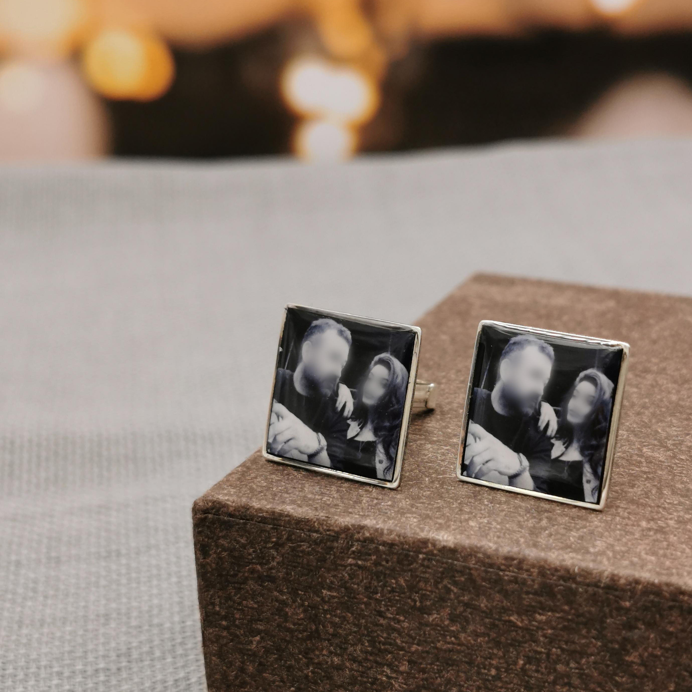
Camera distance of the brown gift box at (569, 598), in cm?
Roughly 18.1 centimetres.
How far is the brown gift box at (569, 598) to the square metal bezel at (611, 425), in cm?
About 1.8 centimetres apart.
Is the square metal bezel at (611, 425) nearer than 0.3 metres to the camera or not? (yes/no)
yes
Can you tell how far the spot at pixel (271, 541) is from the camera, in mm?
Around 191 millimetres.
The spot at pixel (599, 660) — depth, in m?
Around 0.183 metres.
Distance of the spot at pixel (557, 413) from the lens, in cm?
Estimated at 18.9 centimetres.
